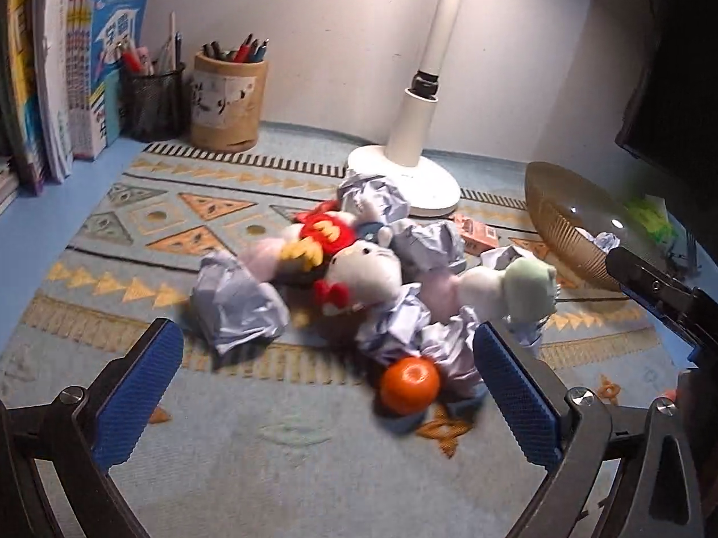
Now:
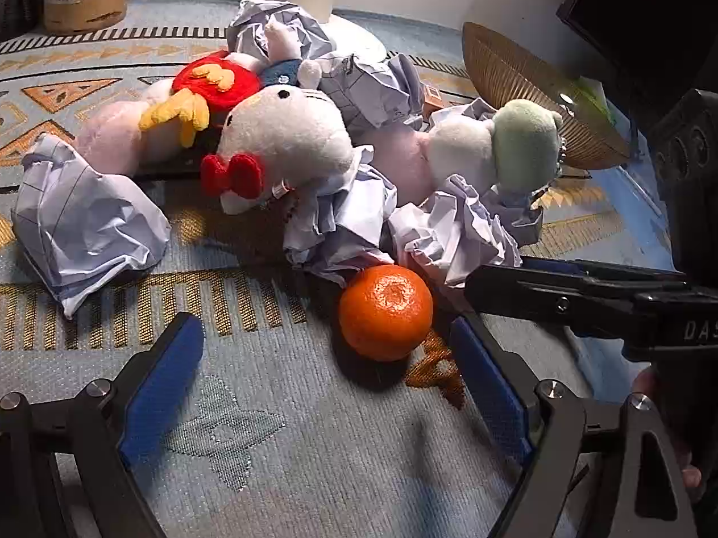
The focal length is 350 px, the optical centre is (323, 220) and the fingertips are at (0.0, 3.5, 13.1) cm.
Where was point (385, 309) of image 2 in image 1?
[407, 381]
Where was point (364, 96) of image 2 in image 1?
[418, 252]
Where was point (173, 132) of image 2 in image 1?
[299, 263]
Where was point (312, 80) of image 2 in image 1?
[385, 241]
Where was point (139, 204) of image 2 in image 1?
[275, 301]
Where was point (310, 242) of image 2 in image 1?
[370, 338]
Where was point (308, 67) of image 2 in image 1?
[384, 233]
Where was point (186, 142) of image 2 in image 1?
[305, 270]
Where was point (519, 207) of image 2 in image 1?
[523, 333]
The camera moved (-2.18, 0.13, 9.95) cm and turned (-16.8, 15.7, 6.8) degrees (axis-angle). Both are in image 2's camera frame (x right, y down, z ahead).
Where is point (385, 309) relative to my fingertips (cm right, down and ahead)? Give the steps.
Match in image 1: (407, 381)
Lens distortion: too large to triangulate
Estimated depth ≈ 12.6 cm
Right of the camera = (x - centre x) · depth / focal length = (385 - 323) · 12.6 / 350 = 2.2 cm
Down from the camera = (y - centre y) · depth / focal length = (309 - 220) · 12.6 / 350 = 3.2 cm
Offset = (right, down, depth) - fingertips = (2.2, 3.2, 12.6) - (0.0, 3.5, 13.1) = (2.2, -0.3, -0.5) cm
Between the fingers? maybe
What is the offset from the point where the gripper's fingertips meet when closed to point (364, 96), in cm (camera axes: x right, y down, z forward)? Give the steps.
Match in image 1: (418, 252)
Lens distortion: small
Without the rotation = (418, 252) rotated by (16.8, -15.7, -6.8) degrees = (317, 143)
Shift in x = 317 - 364 = -47 px
Pixels from centre = 317 - 323 = -6 px
Depth = (focal length · move right - pixels from centre · move ahead) / shift = (350 · (-2.18) - (-6) · 9.95) / (-47) = (-763 - (-59.7)) / (-47) = -703.3 / (-47) = 15.0 cm
Right of the camera ≈ 1.8 cm
Down from the camera ≈ -5.6 cm
Offset = (right, down, depth) - fingertips = (1.8, -5.6, 15.0) - (0.0, 3.5, 13.1) = (1.8, -9.1, 1.9) cm
Between the fingers? no
